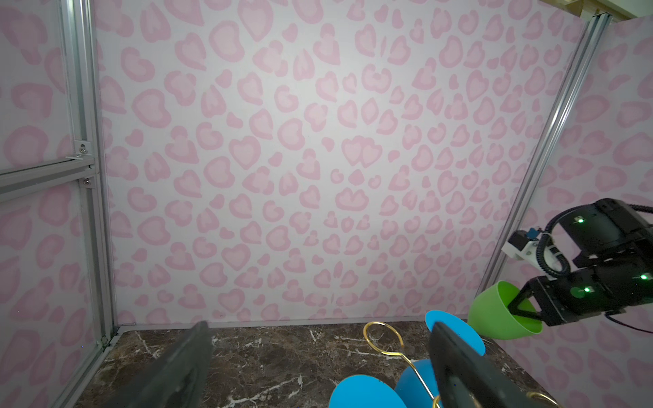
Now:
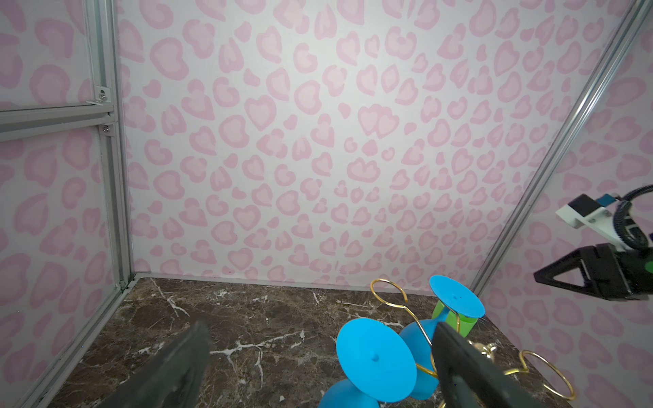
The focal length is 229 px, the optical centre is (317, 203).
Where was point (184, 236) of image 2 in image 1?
[170, 282]
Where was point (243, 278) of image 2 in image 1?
[235, 321]
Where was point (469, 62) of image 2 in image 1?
[443, 91]
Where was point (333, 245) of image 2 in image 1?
[328, 278]
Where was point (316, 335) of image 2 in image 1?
[314, 379]
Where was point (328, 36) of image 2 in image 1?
[307, 77]
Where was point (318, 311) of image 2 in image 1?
[315, 351]
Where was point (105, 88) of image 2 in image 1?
[85, 142]
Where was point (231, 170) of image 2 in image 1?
[218, 211]
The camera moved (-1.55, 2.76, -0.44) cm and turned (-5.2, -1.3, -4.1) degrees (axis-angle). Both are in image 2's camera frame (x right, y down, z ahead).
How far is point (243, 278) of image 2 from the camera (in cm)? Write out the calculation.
Same point in image 1: (235, 321)
Lens distortion: small, but non-square pixels can throw off triangulation
Depth by eye: about 70.7 cm
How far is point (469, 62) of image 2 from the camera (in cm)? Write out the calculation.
Same point in image 1: (443, 91)
Lens distortion: small, but non-square pixels can throw off triangulation
Depth by eye: about 59.9 cm
